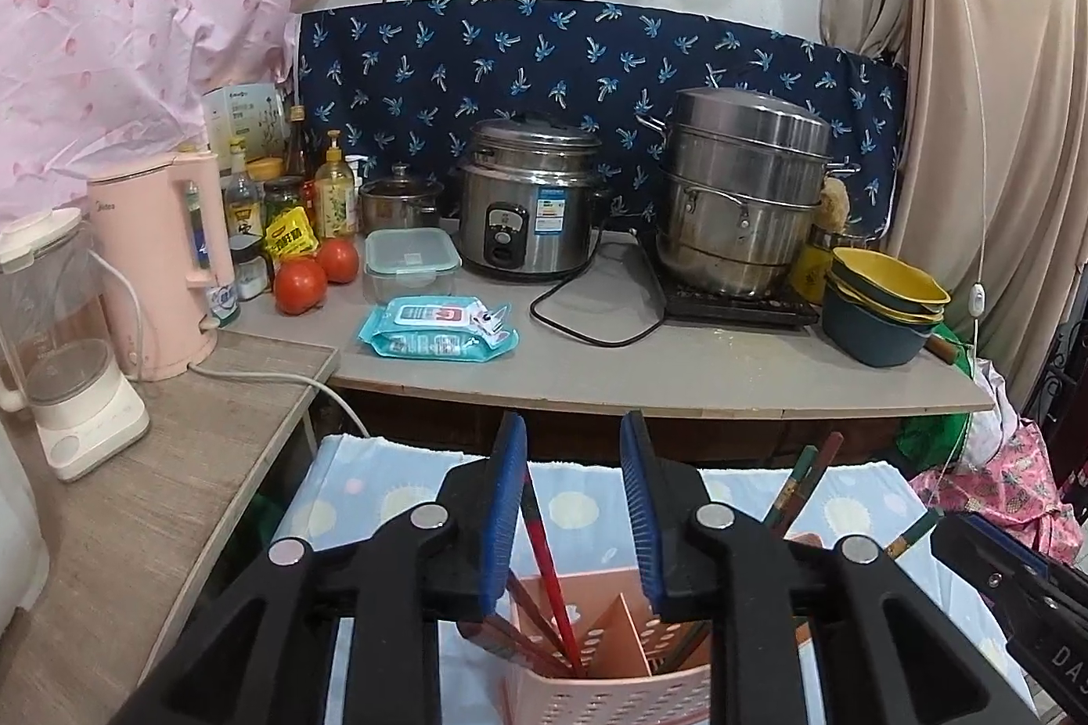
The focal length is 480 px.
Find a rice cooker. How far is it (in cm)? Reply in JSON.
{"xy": [530, 196], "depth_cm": 75.6}
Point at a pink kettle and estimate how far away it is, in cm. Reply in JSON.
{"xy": [162, 268], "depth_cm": 38.4}
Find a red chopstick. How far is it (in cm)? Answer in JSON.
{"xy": [547, 561], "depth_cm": 19.9}
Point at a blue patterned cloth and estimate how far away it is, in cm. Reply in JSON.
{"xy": [382, 488], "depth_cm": 40.4}
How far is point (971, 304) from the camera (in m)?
0.670
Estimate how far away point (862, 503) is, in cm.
44.6
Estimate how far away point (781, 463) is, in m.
0.784
